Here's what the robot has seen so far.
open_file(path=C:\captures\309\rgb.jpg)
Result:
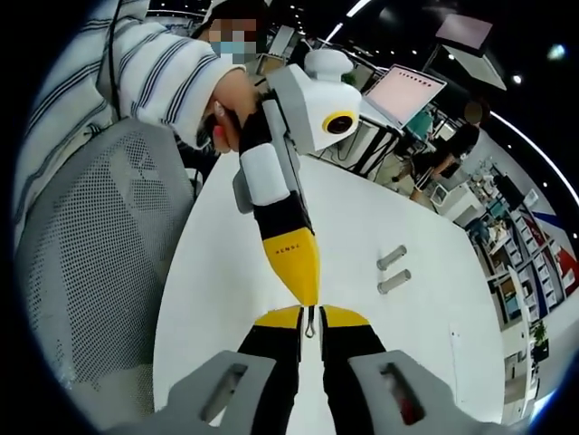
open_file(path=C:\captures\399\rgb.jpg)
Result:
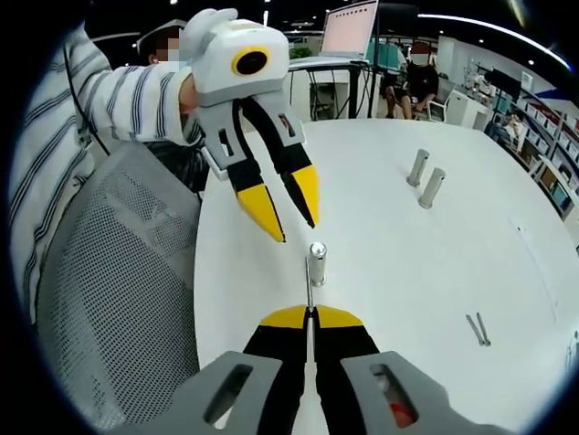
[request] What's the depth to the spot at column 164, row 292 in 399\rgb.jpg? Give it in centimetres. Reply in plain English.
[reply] 18.7 centimetres, roughly.
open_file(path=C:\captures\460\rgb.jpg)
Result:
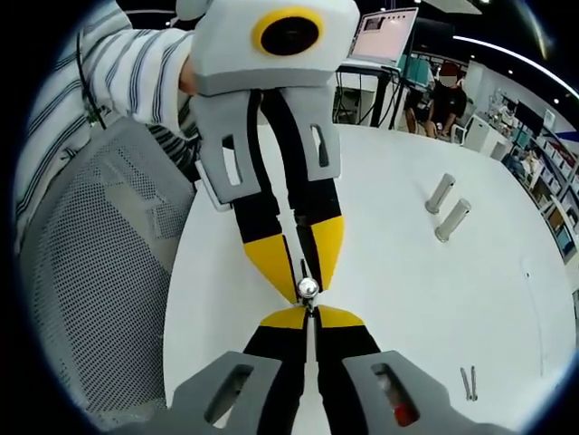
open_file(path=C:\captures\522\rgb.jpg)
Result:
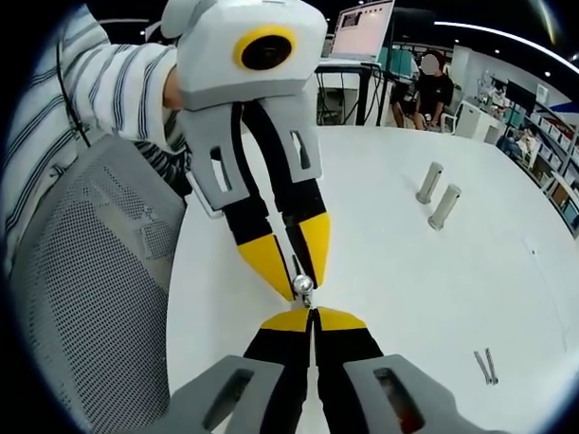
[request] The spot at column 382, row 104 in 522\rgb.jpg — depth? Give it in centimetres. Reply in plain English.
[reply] 150.0 centimetres, roughly.
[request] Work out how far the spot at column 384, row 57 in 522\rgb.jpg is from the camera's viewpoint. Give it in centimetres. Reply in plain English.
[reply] About 117.1 centimetres from the camera.
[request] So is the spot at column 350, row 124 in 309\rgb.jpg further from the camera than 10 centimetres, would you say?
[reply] Yep
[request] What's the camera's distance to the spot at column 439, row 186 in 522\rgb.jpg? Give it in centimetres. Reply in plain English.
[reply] The depth is 28.4 centimetres.
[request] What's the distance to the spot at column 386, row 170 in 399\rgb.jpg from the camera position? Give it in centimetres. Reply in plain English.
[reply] Its depth is about 31.1 centimetres.
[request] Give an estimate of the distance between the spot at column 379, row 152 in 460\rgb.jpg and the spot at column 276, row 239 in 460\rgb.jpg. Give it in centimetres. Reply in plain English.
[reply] They're about 33.8 centimetres apart.
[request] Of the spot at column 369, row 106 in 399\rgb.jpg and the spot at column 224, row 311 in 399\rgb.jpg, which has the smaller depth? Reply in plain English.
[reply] The closer one is the spot at column 224, row 311 in 399\rgb.jpg.
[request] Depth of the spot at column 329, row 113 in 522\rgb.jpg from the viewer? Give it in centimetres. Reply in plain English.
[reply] The camera is 226.7 centimetres from the spot at column 329, row 113 in 522\rgb.jpg.
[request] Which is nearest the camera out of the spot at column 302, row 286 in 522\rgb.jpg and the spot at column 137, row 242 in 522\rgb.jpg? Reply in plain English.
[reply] The spot at column 302, row 286 in 522\rgb.jpg is the nearer one.
